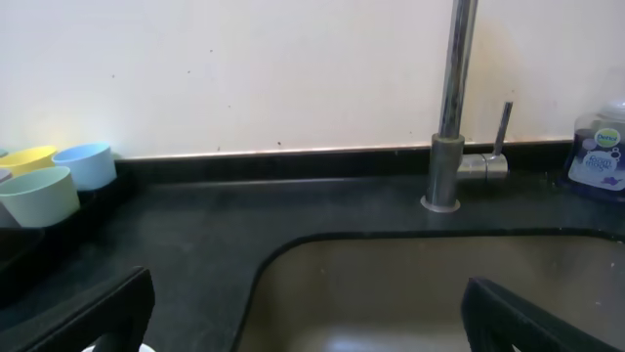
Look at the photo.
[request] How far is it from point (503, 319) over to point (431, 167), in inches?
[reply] 12.8 inches.
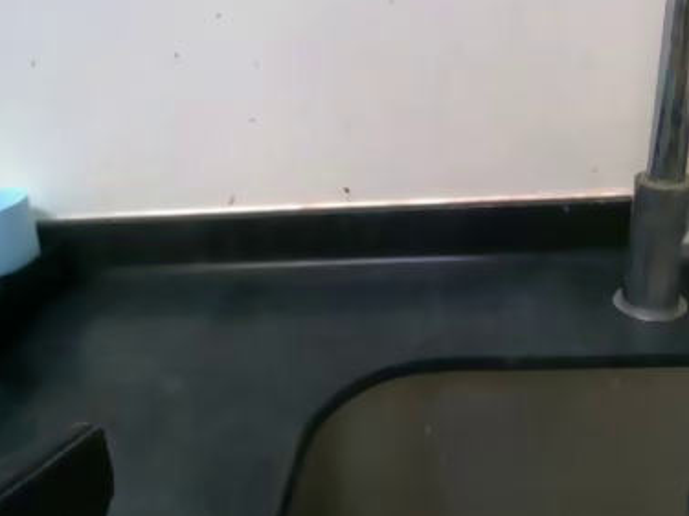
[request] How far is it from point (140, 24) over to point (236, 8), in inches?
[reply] 2.9 inches.
